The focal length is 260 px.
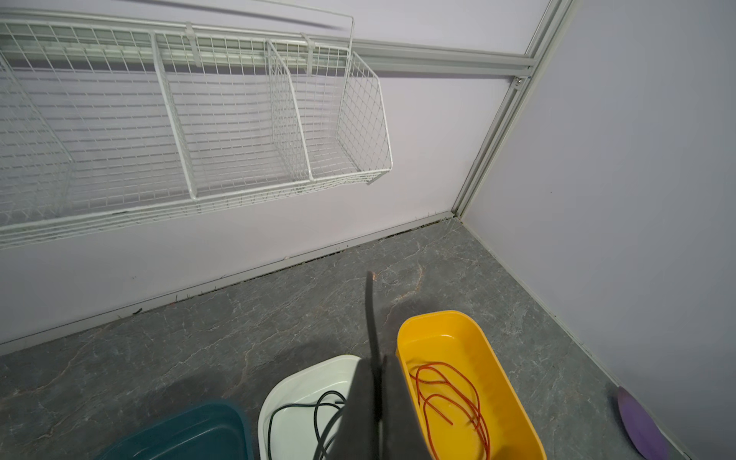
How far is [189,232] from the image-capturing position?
1.440 feet

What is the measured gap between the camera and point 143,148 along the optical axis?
1.083 feet

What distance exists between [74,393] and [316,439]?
1.119 ft

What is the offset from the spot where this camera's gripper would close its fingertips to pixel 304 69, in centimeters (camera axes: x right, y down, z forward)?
(-9.2, -25.1, 25.9)

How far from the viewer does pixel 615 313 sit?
21.40 inches

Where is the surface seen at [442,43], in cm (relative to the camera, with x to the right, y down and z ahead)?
(11.9, -29.0, 43.9)

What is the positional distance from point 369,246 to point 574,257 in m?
0.470

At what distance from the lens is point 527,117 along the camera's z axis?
1.990ft

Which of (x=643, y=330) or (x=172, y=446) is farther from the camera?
(x=643, y=330)

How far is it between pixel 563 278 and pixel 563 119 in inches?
13.42

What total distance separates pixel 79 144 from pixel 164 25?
16.5 centimetres

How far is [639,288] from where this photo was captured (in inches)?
19.73

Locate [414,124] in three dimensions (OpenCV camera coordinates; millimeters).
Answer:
(86, -198, 534)

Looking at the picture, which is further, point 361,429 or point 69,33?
point 69,33

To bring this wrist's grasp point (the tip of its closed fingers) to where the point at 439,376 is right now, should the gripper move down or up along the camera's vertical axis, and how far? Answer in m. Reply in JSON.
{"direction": "down", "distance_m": 0.195}

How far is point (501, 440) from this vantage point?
40.5 cm

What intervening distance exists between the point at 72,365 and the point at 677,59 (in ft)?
3.316

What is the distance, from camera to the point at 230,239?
48.9 cm

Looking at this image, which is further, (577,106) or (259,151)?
(577,106)

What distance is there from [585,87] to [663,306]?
41.0cm

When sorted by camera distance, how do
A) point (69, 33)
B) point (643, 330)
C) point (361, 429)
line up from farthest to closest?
point (643, 330) > point (69, 33) > point (361, 429)

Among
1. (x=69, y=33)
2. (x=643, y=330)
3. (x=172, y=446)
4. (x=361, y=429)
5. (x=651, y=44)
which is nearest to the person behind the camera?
(x=361, y=429)

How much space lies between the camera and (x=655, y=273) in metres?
0.476

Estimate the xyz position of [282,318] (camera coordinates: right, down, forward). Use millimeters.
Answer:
(-167, 160, 479)

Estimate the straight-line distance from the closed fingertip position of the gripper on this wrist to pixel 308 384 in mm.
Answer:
345

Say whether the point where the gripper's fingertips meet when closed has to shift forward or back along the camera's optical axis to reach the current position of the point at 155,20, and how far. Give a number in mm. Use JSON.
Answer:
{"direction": "forward", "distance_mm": 167}

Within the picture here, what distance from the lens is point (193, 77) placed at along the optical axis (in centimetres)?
31.0
